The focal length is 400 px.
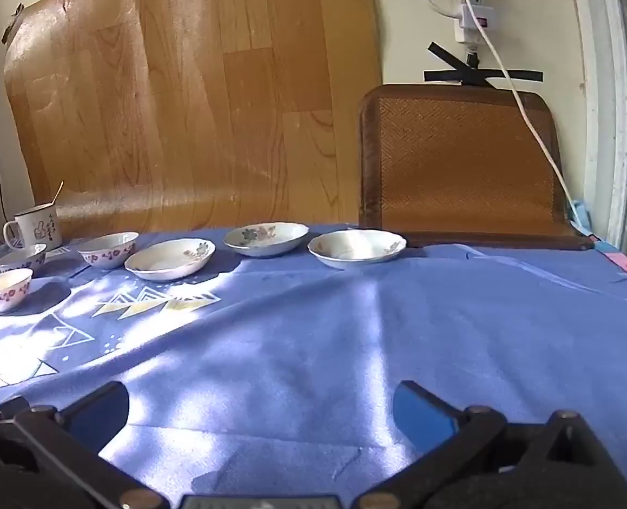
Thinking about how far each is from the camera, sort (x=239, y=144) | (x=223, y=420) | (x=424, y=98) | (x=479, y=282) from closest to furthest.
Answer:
(x=223, y=420), (x=479, y=282), (x=424, y=98), (x=239, y=144)

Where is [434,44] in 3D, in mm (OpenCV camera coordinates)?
(218, -364, 609)

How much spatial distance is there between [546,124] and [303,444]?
2.211ft

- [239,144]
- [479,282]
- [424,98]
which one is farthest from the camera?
[239,144]

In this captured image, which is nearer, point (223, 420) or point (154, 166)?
point (223, 420)

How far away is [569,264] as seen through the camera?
442 mm

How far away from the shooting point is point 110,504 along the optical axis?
0.05m

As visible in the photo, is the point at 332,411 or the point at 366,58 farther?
the point at 366,58

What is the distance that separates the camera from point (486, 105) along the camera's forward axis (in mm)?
609

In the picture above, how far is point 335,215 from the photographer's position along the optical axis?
71.3cm

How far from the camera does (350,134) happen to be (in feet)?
2.23

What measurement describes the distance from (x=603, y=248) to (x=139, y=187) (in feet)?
2.72

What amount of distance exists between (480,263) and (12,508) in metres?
0.47

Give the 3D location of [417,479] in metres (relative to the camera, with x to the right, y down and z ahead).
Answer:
(0.020, 0.039, 0.061)

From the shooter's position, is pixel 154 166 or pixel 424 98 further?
pixel 154 166

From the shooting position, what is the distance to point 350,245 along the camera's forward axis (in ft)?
1.71

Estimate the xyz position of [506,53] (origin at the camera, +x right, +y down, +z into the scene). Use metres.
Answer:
(0.356, -0.362, 0.602)

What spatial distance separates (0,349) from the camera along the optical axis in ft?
1.05

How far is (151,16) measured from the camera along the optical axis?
609 millimetres

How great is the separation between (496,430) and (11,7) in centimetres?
105.9

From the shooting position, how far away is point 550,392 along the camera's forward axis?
245 millimetres

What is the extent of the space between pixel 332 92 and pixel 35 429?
67.4 cm

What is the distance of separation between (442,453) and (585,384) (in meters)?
0.26
